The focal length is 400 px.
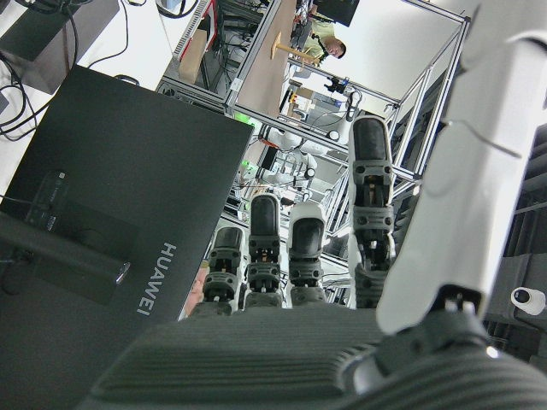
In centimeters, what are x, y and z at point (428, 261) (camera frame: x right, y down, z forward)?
(3.3, 1.2, 8.5)

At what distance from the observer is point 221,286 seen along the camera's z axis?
192mm

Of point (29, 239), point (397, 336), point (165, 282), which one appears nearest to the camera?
point (397, 336)

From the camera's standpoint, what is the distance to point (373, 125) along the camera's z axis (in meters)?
0.184

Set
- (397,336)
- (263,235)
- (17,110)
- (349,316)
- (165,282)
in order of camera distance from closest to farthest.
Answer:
(397,336) → (349,316) → (263,235) → (165,282) → (17,110)

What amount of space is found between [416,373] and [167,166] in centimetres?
57.0

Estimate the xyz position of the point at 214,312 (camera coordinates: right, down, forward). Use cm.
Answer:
(-2.5, 4.3, 16.5)

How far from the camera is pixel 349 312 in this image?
107 mm

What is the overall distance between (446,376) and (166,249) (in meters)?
0.548

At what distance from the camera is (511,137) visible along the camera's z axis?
0.266 feet

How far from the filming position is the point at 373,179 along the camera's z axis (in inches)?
7.16

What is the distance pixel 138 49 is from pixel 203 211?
633 mm

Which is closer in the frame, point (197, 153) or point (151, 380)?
point (151, 380)

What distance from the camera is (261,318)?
0.101m

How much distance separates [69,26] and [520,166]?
73.0 cm

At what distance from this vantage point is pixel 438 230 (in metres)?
0.084

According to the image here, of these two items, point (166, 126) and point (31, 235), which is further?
point (166, 126)

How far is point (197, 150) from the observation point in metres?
0.604

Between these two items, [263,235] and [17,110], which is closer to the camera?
[263,235]

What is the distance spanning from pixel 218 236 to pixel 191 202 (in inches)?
15.22

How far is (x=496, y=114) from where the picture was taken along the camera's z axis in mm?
81

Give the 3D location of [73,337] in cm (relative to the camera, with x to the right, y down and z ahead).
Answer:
(-28.5, 18.4, 55.9)
